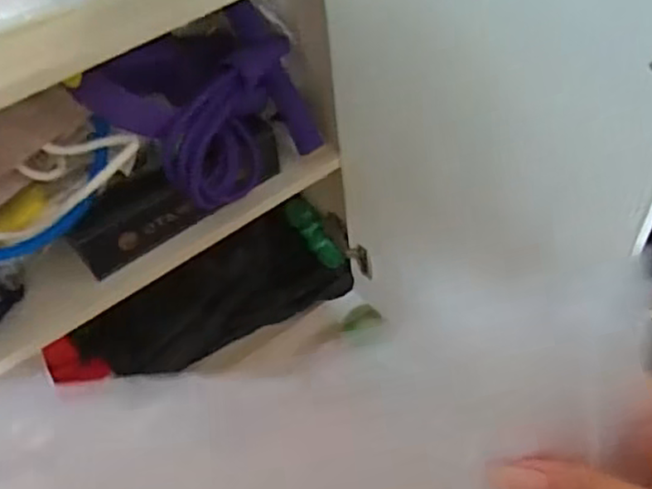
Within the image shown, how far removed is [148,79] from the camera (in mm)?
706

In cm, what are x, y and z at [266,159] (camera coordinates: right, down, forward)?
(-6.9, -9.8, 76.5)

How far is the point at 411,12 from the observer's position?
572mm

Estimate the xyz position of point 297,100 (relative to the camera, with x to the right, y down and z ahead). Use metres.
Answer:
(-0.033, -0.167, 0.768)

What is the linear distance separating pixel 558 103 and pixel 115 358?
0.654m

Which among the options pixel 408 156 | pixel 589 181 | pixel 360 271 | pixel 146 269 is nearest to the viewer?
pixel 589 181

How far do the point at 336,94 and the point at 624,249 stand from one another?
353 millimetres

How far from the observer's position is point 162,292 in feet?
2.994

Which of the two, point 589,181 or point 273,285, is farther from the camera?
point 273,285

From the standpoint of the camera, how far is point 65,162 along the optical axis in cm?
66.3

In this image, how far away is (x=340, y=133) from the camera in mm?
774

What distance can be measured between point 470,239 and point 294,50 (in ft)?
0.967

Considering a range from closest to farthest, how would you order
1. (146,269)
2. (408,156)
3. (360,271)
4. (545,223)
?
1. (545,223)
2. (408,156)
3. (146,269)
4. (360,271)

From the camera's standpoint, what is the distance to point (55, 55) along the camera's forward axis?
53.8 centimetres

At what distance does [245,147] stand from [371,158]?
140mm

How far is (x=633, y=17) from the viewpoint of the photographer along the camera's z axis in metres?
0.409

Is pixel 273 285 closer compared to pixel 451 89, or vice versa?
pixel 451 89

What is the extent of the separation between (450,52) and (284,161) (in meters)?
0.282

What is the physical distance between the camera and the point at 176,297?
0.920m

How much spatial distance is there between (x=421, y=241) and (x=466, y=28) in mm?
269

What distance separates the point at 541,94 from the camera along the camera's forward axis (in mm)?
511

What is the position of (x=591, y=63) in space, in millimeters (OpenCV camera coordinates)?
(184, -125, 453)
